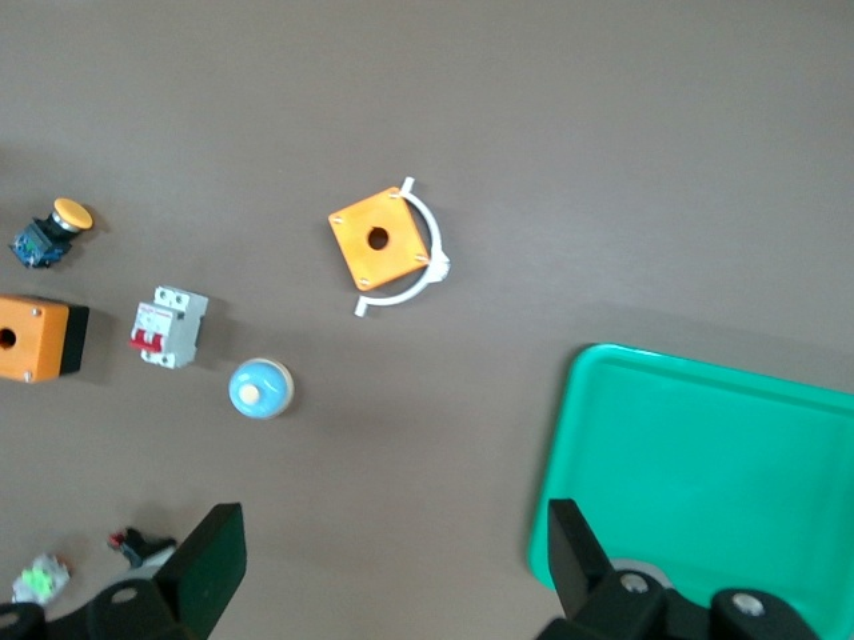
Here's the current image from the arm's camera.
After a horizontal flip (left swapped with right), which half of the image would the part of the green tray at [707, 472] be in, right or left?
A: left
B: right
A
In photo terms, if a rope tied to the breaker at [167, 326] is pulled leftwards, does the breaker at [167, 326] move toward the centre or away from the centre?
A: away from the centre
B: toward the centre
A
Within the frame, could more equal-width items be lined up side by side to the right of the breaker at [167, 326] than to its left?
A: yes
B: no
A
